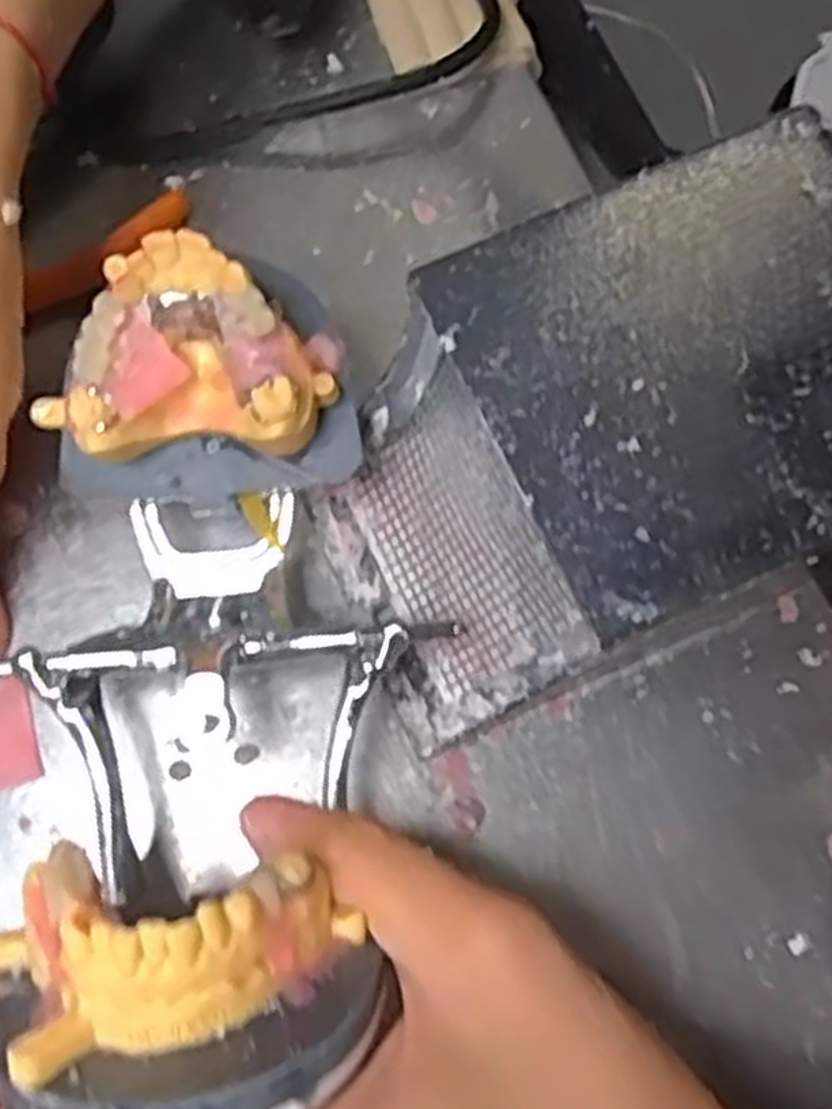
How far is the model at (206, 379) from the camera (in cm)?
24.2
